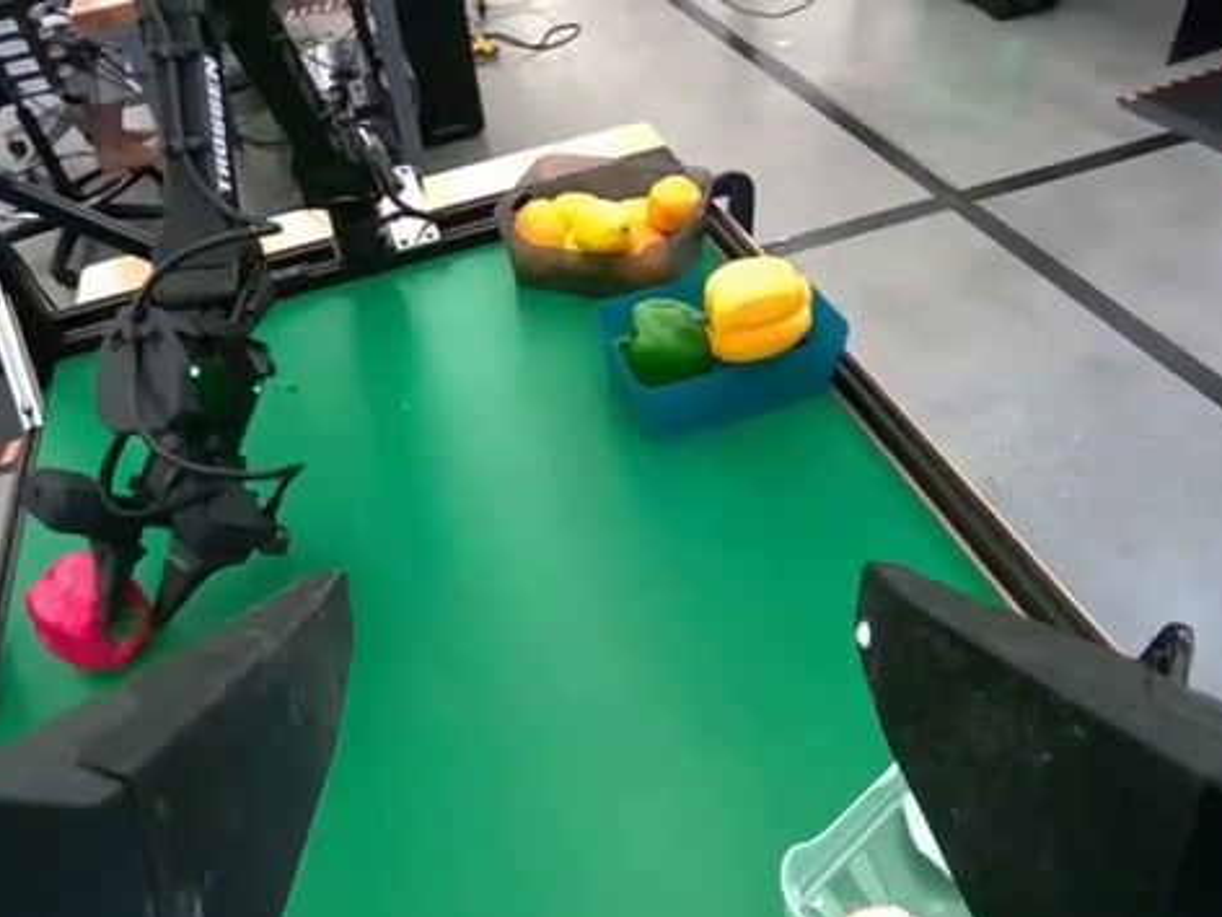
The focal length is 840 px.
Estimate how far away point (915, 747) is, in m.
0.09
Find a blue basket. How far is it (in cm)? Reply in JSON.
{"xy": [726, 397], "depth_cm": 68.5}
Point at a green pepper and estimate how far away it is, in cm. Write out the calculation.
Pixel: (666, 348)
Opposite edges: (620, 348), (706, 332)
Apparent size = sqrt((706 - 620)^2 + (348 - 332)^2) = 87 px
Actual size ≈ 6.8 cm
Distance from the camera = focal length * actual size / apparent size = 840 * 6.8 / 87 = 65.7 cm
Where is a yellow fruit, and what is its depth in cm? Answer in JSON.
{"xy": [674, 195], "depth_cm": 79.2}
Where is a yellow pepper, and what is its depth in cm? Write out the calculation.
Pixel: (759, 296)
Opposite edges: (705, 309), (811, 309)
Apparent size = 811 - 705 = 106 px
Actual size ≈ 8.6 cm
Distance from the camera = focal length * actual size / apparent size = 840 * 8.6 / 106 = 68.2 cm
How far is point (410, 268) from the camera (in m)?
0.96
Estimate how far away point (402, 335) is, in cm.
87.4
